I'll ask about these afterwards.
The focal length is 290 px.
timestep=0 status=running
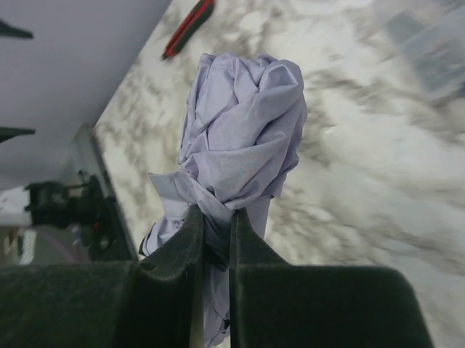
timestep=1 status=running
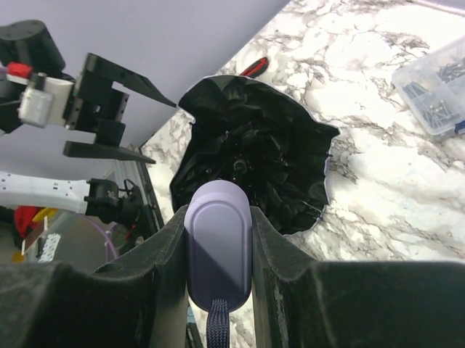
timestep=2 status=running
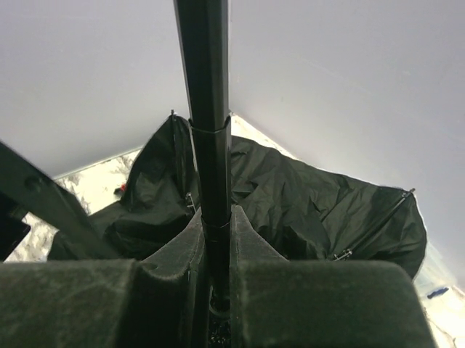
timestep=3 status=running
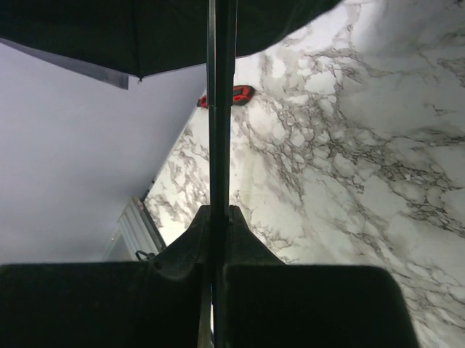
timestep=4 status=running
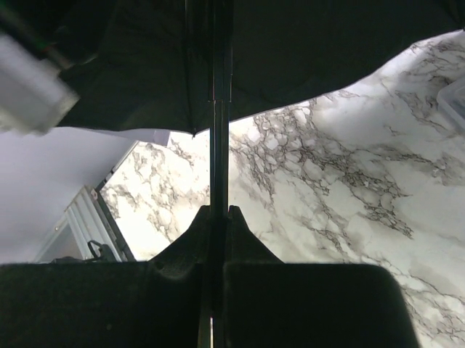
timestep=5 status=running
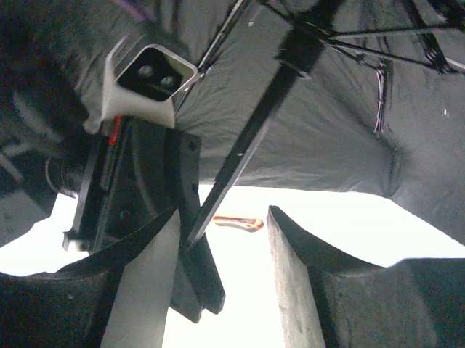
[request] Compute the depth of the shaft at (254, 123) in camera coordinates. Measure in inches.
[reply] Approximately 5.9 inches.
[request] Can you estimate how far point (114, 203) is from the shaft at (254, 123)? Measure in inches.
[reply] Approximately 3.9 inches.
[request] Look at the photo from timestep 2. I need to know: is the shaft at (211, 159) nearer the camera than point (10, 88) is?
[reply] Yes.
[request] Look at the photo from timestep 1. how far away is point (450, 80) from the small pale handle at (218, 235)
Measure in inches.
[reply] Approximately 18.6 inches.
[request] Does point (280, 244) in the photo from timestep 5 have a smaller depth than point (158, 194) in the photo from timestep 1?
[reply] Yes.
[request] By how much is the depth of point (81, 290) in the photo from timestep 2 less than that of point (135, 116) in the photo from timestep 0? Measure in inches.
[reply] 24.7 inches.
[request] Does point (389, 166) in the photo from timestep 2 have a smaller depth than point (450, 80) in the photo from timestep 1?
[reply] No.
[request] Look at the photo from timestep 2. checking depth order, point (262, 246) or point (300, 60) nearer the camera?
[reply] Point (262, 246).
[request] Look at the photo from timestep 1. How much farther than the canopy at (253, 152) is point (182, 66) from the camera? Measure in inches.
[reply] Approximately 14.6 inches.
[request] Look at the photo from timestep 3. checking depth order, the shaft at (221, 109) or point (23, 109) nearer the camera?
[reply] The shaft at (221, 109).
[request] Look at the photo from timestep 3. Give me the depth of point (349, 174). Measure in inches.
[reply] Approximately 15.7 inches.
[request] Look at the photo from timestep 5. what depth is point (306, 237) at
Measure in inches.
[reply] Approximately 3.8 inches.
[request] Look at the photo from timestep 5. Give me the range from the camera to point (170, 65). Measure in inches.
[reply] Approximately 7.4 inches.
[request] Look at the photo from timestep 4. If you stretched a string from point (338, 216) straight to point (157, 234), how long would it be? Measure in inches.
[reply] Approximately 13.9 inches.
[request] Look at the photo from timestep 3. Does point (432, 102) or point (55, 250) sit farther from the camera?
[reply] Point (55, 250).
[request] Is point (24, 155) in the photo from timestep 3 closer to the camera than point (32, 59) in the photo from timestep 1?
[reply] No.
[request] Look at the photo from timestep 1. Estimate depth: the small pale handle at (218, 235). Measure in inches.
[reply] Approximately 4.6 inches.
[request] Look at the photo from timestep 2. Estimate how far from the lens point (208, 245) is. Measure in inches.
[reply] Approximately 3.6 inches.
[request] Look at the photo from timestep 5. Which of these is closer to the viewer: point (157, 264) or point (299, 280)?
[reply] Point (299, 280).
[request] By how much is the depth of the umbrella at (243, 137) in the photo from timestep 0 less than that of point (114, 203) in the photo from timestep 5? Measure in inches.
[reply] 1.8 inches.
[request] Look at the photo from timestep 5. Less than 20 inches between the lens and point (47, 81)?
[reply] Yes.
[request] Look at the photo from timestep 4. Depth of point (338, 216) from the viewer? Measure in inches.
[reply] Approximately 16.5 inches.
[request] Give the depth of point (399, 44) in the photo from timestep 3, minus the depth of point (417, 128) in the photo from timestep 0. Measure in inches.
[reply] 3.5 inches.
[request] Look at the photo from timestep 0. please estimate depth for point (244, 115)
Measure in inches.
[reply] Approximately 5.1 inches.
